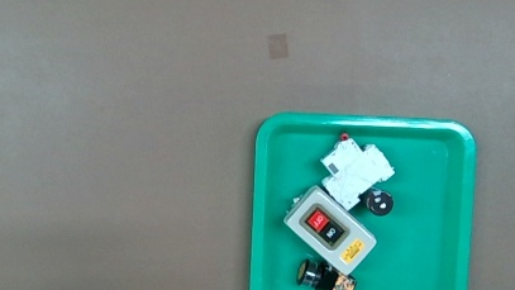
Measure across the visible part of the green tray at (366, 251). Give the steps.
Actual size ≈ 26.2 cm
Endpoints: (252, 246), (468, 256)
Apparent size = sqrt((468 - 252)^2 + (256 - 246)^2) = 216 px
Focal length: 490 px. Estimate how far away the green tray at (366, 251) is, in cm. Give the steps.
Distance from the camera = focal length * actual size / apparent size = 490 * 26.2 / 216 = 59.4 cm
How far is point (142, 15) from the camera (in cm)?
60.9
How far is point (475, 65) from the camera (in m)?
0.604
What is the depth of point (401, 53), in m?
0.606
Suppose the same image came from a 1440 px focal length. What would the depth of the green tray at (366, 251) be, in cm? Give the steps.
Distance from the camera = focal length * actual size / apparent size = 1440 * 26.2 / 216 = 174.7 cm
